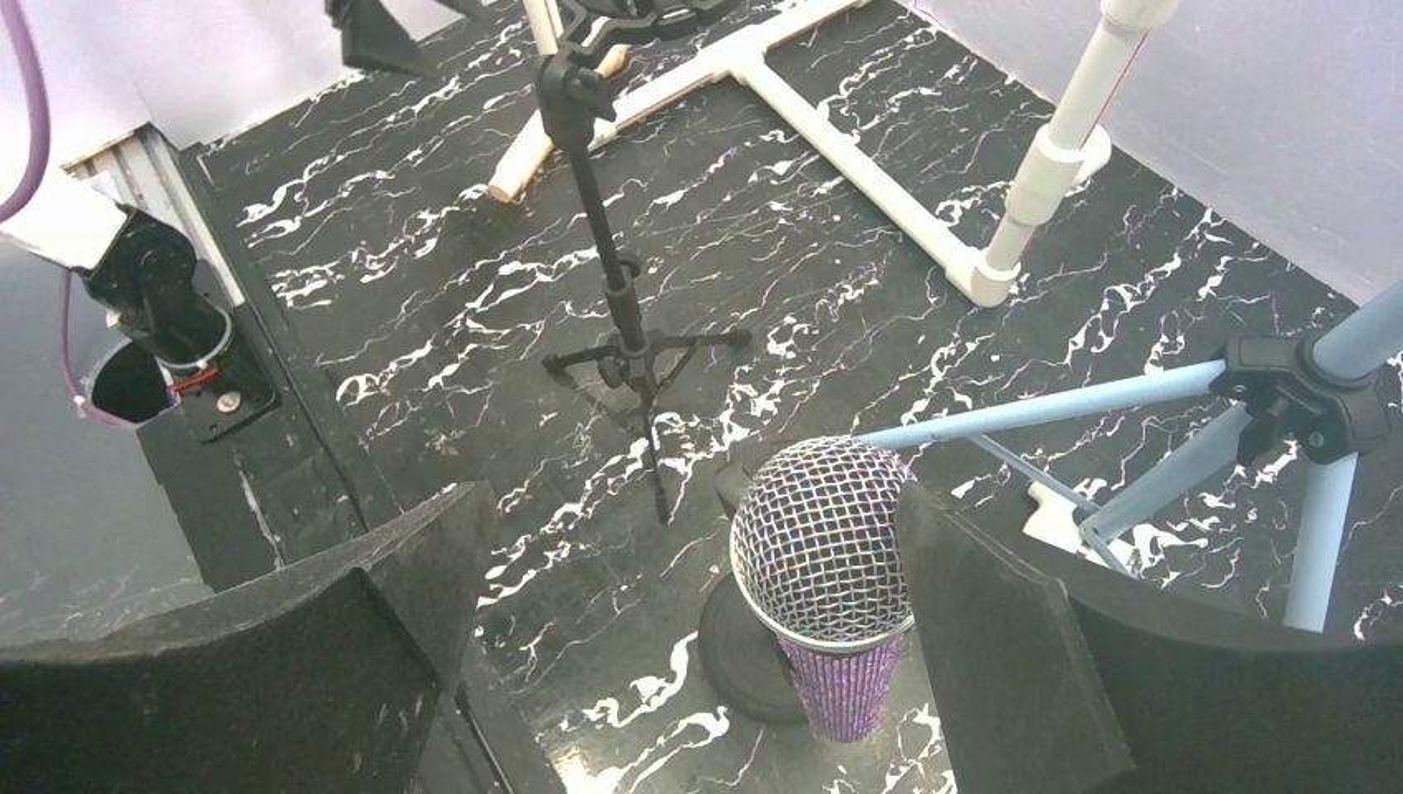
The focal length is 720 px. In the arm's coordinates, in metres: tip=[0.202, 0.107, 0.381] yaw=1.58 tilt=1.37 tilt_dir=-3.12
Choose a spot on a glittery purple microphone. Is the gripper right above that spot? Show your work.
Glittery purple microphone: pixel (816, 563)
Where the gripper would land: (732, 695)
Error right in the image ≈ 0.026 m
Error up in the image ≈ -0.010 m, ignoring height (the point only appears above the landing spot because of the viewpoint)
Image right, in the arm's axes = (cos(yaw), sin(yaw)) = (cos(1.58), sin(1.58)) = (-0.009, 1.000)
Image up, in the arm's axes = (-sin(yaw), cos(yaw)) = (-1.000, -0.009)
Move = error right × image right + error up × image up = 0.026 × (-0.009, 1.000) + (-0.010) × (-1.000, -0.009) = (0.010, 0.026) m
New position = tip + move = (0.202, 0.107) + (0.010, 0.026) = (0.212, 0.133) m
Distance to move = √(0.010² + 0.026²) = 0.028 m
Lined up (within 0.02 m)? 0.028 ≥ 0.02, so no
